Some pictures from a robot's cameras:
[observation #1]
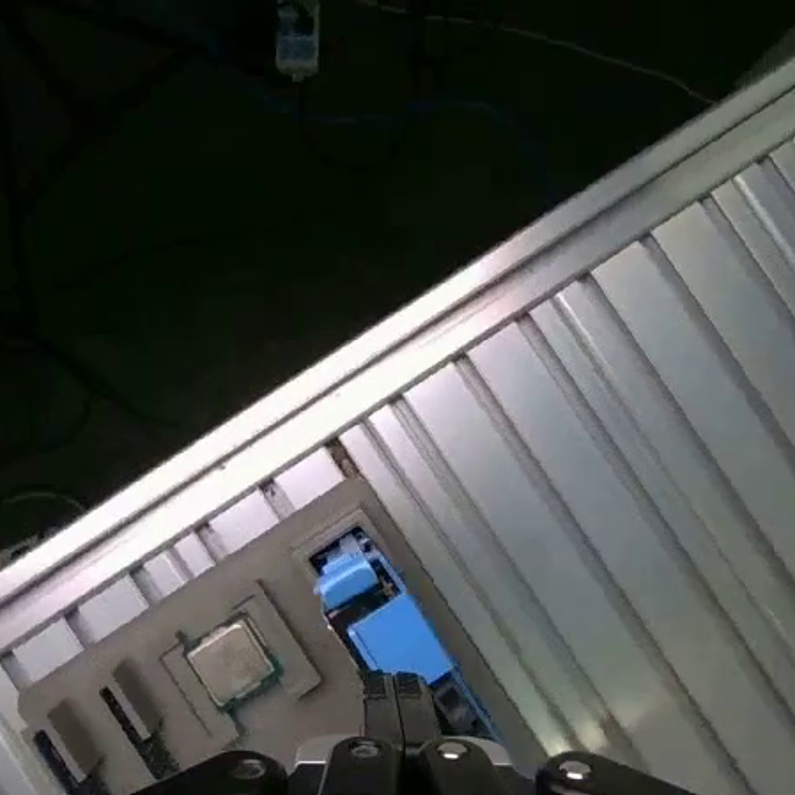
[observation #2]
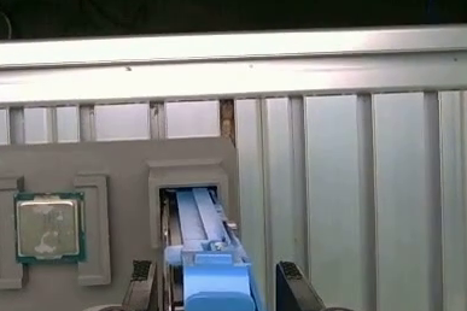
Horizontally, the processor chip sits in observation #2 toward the left.
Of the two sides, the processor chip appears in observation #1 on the left.
